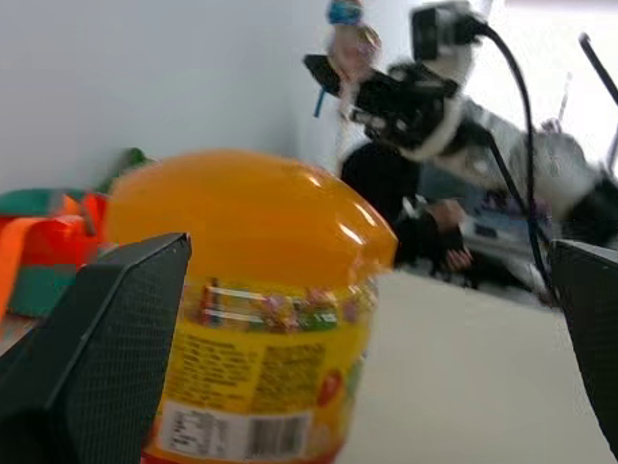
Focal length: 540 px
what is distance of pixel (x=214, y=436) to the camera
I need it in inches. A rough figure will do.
Roughly 9 inches.
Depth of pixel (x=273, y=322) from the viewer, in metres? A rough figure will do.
Roughly 0.21 metres.
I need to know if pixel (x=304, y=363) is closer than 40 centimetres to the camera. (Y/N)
Y.
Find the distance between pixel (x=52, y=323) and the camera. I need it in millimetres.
Roughly 65 millimetres.
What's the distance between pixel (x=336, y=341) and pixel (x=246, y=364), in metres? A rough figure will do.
Roughly 0.04 metres.
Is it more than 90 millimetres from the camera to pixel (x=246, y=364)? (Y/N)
Y.
